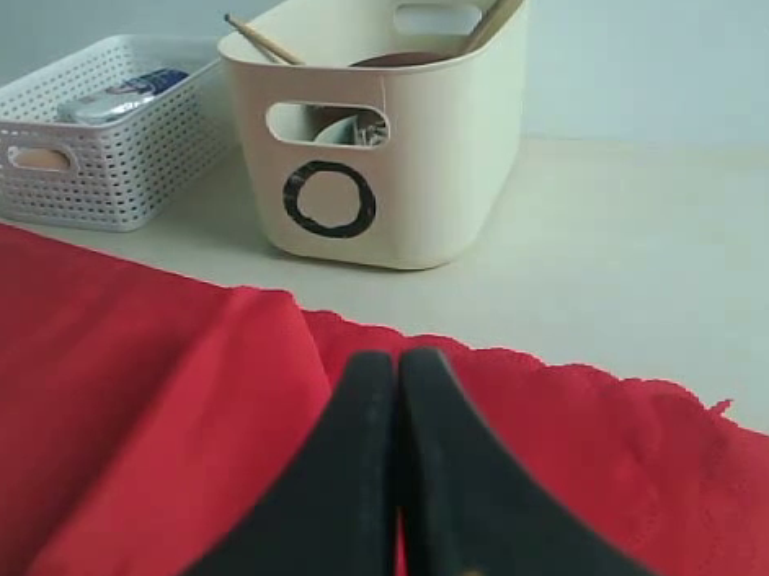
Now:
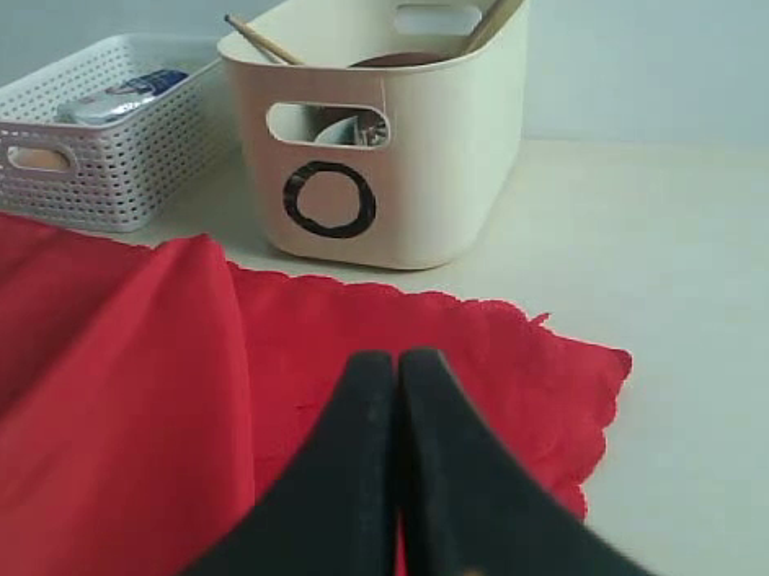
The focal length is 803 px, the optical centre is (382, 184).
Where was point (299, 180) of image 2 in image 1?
[299, 180]
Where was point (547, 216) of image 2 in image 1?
[547, 215]
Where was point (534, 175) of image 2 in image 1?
[534, 174]
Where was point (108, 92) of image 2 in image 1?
[108, 91]
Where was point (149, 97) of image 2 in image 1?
[149, 96]
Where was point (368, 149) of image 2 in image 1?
[368, 148]
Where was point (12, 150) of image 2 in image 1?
[12, 150]
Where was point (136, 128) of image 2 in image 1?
[136, 127]
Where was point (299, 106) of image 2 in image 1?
[299, 106]
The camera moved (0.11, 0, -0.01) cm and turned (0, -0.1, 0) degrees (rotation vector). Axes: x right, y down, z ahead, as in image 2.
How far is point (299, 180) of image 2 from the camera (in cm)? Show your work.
In image 1: (299, 180)
Lens distortion: small
Corrected for the turn = (299, 180) rotated by (0, 0.1, 0) degrees = (300, 180)
Shift in x = 300 − 299 = 1 px, too small to triangulate
Depth ≈ 49.3 cm
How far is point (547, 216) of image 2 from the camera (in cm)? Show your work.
In image 1: (547, 215)
Lens distortion: small
Corrected for the turn = (547, 215) rotated by (0, 0.1, 0) degrees = (548, 215)
Shift in x = 548 − 547 = 1 px, too small to triangulate
Depth ≈ 55.2 cm
